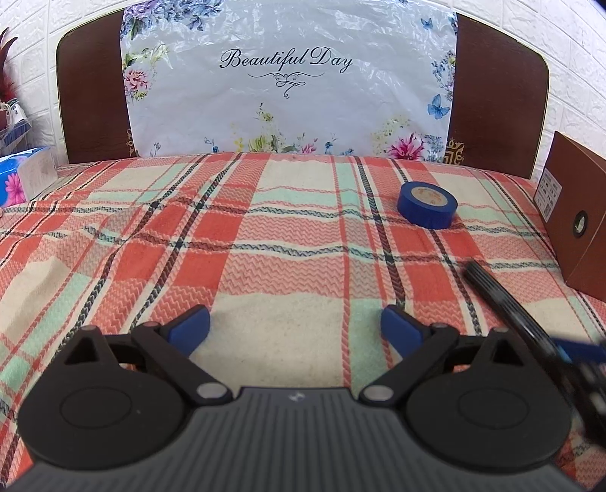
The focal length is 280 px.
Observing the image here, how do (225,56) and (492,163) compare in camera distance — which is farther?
(492,163)

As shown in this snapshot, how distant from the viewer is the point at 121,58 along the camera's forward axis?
0.279 m

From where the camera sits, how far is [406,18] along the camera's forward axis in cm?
25.4

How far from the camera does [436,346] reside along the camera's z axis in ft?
0.242

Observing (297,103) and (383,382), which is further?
(297,103)

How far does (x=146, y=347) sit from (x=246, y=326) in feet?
0.220

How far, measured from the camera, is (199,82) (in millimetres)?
311

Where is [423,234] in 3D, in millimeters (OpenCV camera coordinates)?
(102, -8, 207)

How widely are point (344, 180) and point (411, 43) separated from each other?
0.719 ft

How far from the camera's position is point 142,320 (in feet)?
0.442

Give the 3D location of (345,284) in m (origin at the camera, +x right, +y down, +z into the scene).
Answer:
(0.029, 0.024, 0.161)

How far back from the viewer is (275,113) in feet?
1.110

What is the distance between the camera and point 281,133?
355 millimetres

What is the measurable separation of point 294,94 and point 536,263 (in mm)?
329

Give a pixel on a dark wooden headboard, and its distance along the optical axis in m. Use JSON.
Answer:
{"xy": [91, 102], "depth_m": 0.315}

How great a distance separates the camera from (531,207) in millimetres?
259

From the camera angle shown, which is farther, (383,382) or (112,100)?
(112,100)

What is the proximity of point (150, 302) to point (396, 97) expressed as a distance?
1.172ft
